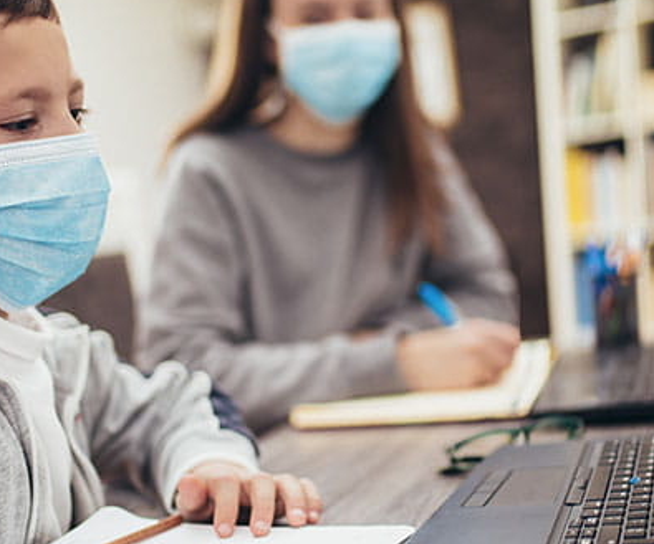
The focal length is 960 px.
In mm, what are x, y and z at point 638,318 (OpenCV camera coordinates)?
(526, 79, 1624)

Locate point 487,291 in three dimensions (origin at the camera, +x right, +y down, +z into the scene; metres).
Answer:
(0.30, 0.04, 1.82)

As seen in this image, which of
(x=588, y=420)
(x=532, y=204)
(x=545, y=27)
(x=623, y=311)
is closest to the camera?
(x=588, y=420)

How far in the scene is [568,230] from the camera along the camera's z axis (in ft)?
11.8

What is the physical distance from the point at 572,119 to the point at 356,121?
1954mm

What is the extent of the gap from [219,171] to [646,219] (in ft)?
7.35

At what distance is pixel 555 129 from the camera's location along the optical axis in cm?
357

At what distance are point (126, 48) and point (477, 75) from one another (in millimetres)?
1960

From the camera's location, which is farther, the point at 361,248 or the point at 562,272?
the point at 562,272

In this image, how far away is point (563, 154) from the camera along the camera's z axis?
3.58m

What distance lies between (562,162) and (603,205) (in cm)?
22

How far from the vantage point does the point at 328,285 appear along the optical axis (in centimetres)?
172

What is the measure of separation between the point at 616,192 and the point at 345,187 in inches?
79.8

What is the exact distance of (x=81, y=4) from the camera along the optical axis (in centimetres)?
427

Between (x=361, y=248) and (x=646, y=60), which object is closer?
(x=361, y=248)

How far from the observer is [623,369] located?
4.50ft

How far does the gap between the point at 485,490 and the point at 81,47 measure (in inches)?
146

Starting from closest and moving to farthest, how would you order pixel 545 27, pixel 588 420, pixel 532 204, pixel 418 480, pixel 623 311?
pixel 418 480
pixel 588 420
pixel 623 311
pixel 545 27
pixel 532 204

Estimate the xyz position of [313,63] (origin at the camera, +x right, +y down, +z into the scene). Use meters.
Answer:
(-0.02, -0.36, 1.66)

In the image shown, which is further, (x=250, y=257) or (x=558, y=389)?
(x=250, y=257)

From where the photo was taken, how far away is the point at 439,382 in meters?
1.39

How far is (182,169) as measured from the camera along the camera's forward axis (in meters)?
1.68

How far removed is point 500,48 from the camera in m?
5.40
